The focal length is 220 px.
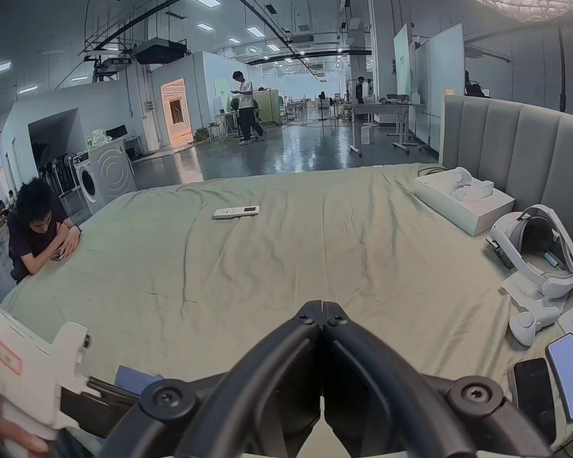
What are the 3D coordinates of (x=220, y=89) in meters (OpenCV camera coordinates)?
(-2.284, -4.421, 6.211)

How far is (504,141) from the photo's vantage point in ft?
1.395

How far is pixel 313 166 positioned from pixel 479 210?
2484mm

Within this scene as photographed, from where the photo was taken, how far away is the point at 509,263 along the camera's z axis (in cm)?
32.0

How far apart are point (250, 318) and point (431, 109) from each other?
3.757 meters

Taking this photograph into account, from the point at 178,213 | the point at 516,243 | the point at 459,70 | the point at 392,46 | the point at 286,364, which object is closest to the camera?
the point at 286,364

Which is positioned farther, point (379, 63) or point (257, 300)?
point (379, 63)

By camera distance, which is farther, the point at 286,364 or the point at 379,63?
the point at 379,63

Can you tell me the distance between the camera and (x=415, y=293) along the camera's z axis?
14.18 inches

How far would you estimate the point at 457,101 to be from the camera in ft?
2.102

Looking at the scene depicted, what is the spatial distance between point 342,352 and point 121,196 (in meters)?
1.639

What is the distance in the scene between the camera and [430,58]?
7.210 ft

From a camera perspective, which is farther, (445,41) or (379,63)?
(379,63)

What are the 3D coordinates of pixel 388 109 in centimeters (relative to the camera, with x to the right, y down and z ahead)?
(143.1, -173.1, 268.6)

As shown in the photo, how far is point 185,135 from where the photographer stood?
6728 mm

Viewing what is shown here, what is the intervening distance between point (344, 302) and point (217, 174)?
3204mm

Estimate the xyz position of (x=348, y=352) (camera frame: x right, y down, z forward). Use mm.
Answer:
(20, 43, 69)

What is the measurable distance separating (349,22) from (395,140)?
4.640m

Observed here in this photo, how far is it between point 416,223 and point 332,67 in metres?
6.950

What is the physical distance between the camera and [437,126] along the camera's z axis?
2488mm

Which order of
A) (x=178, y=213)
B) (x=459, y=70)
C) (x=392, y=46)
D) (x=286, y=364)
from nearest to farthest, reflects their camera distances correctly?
(x=286, y=364) → (x=178, y=213) → (x=459, y=70) → (x=392, y=46)

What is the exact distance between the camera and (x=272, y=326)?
1.197 ft

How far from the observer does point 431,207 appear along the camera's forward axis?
0.578 m
